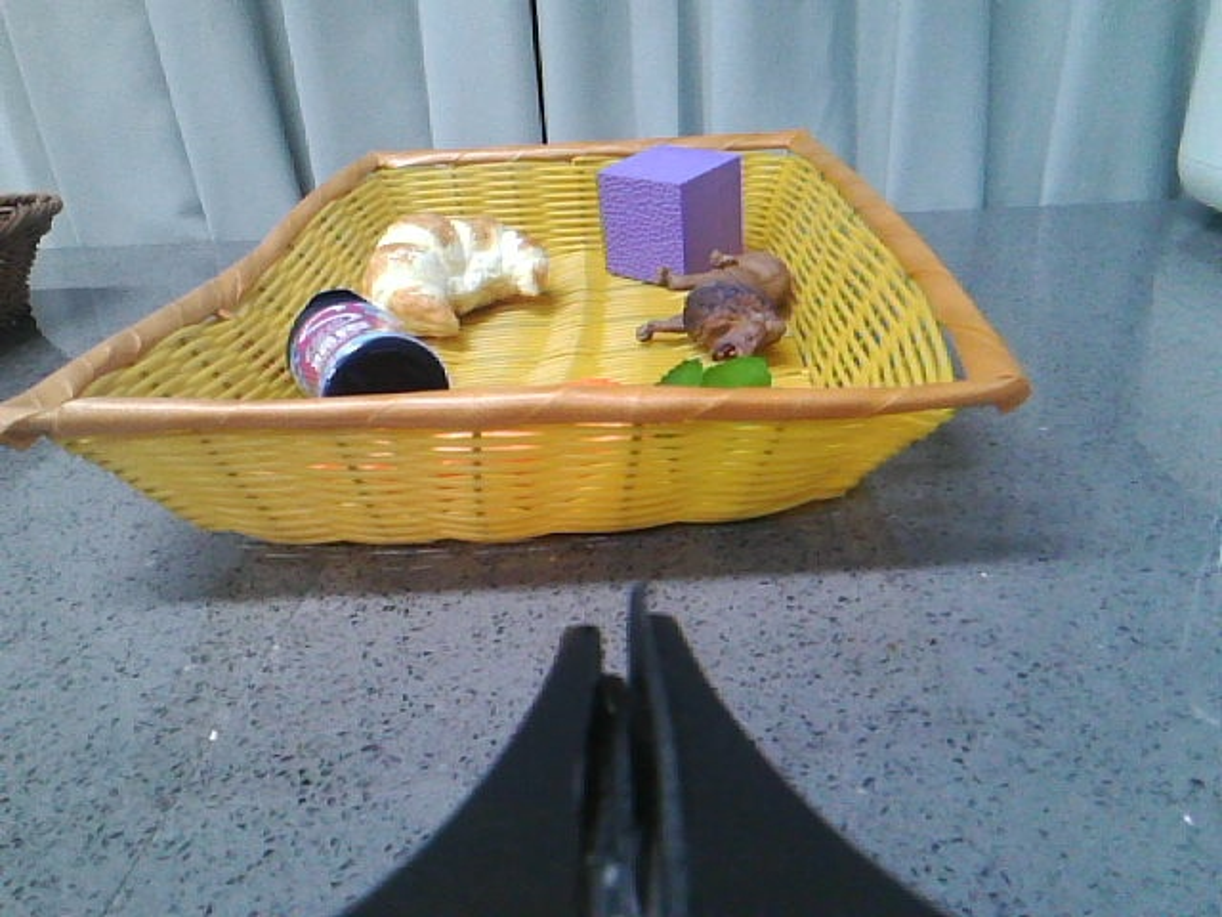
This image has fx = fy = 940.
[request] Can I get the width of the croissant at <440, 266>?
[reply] About 9.3 cm.
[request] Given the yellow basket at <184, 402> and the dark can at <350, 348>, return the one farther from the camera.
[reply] The dark can.
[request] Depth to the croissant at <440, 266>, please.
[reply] About 48.4 cm.
